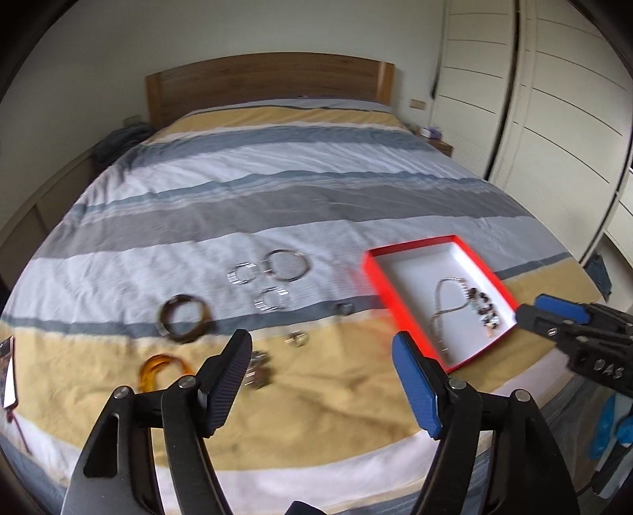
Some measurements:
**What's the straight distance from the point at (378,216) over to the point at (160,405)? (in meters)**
Estimated: 0.486 meters.

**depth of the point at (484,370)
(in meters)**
The depth is 0.256 meters.

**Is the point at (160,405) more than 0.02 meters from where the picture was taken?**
Yes

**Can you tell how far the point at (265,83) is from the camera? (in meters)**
Around 1.297 meters.

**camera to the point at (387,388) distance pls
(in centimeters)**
About 24.2 centimeters from the camera.

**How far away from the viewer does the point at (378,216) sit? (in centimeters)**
48.8 centimeters, roughly.

